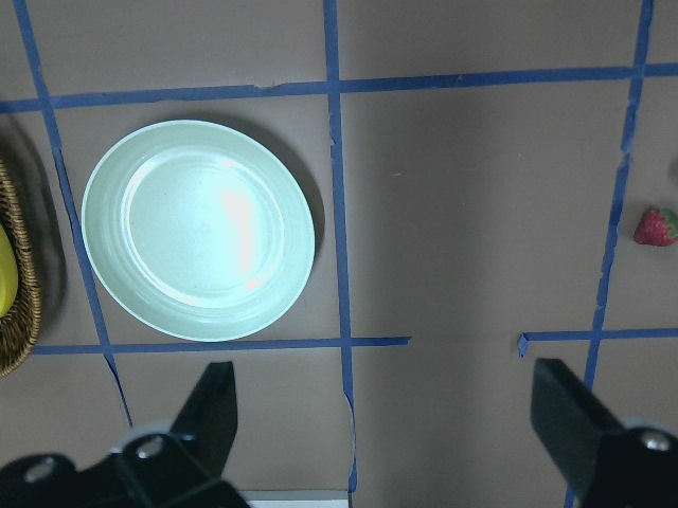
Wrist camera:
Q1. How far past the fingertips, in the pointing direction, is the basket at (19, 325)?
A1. The basket at (19, 325) lies ahead of the gripper tips, along the gripper axis, by 28.0cm.

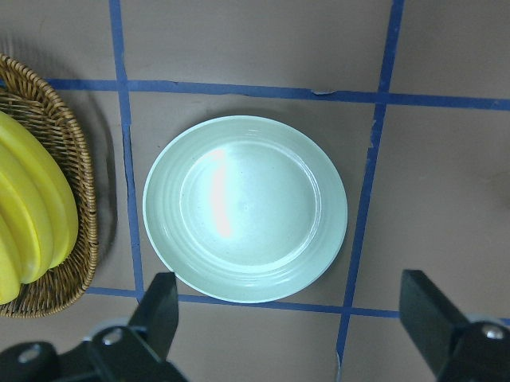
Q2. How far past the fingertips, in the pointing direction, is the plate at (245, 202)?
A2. The plate at (245, 202) lies ahead of the gripper tips, along the gripper axis, by 21.3cm.

